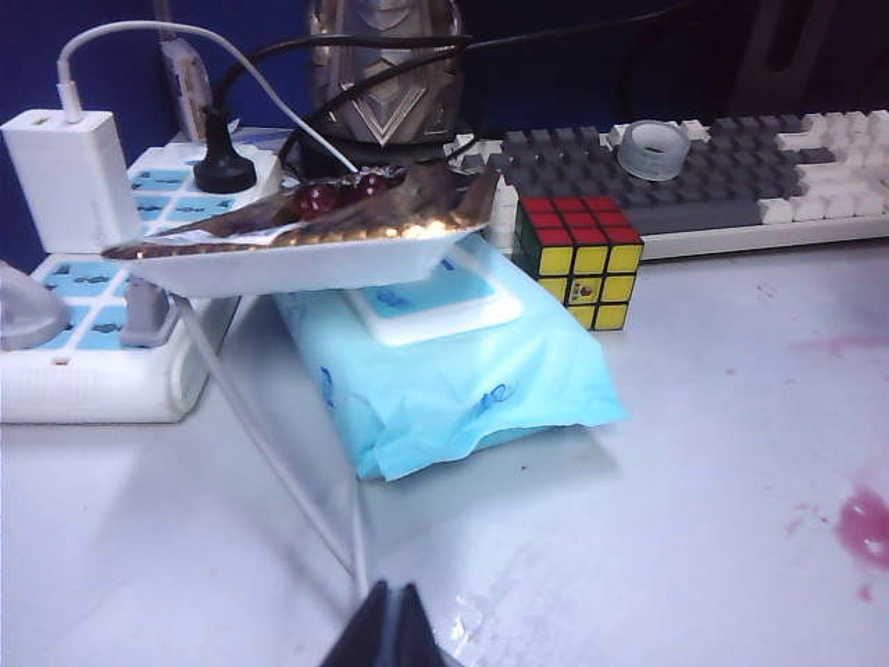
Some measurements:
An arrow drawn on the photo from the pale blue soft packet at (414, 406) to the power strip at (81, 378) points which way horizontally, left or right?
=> left
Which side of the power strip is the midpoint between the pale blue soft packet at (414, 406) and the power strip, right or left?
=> right
